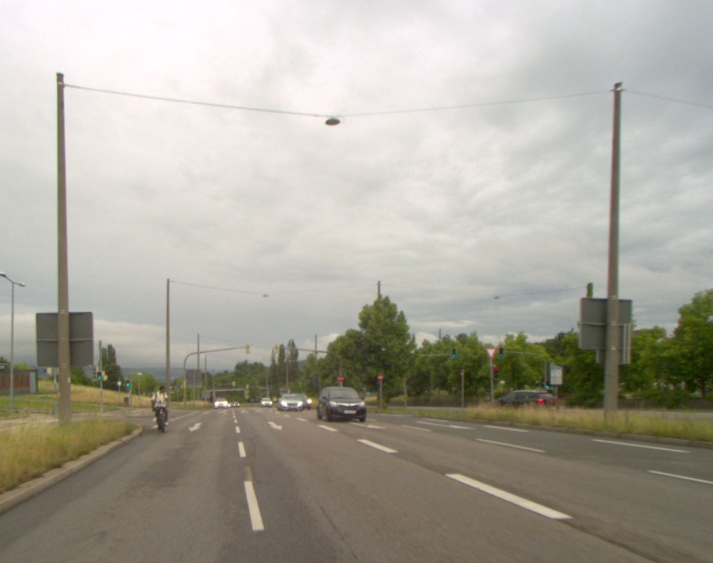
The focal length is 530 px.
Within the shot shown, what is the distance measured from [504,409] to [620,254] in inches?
330

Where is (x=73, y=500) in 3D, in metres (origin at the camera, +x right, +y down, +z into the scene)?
(-4.31, 3.25, 7.06)

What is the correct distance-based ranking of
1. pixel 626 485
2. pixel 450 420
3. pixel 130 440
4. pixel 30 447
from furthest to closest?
1. pixel 450 420
2. pixel 130 440
3. pixel 30 447
4. pixel 626 485

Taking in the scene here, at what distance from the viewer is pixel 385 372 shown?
44.7 meters

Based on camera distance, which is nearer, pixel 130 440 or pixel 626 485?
pixel 626 485

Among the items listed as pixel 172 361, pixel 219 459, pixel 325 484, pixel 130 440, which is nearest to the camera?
pixel 325 484

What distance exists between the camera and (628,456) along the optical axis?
1290cm

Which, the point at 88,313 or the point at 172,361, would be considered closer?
the point at 88,313

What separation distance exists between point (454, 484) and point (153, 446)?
8.95 metres

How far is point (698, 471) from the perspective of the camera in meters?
10.8

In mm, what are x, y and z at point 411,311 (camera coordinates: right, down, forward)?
(4198, 2648, 45946)

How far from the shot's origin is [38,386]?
57464 mm

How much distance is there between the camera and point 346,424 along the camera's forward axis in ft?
71.0

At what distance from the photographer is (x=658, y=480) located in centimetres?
953

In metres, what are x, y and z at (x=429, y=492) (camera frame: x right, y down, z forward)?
(1.09, 3.14, 7.83)

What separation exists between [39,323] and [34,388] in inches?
1956

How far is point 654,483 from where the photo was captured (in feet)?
30.2

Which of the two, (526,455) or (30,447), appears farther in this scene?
(526,455)

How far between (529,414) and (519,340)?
45.1 meters

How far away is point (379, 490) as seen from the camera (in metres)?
8.00

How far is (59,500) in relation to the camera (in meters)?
7.11

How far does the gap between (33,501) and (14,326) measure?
93.5 feet

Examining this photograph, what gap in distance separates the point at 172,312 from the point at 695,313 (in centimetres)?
4061
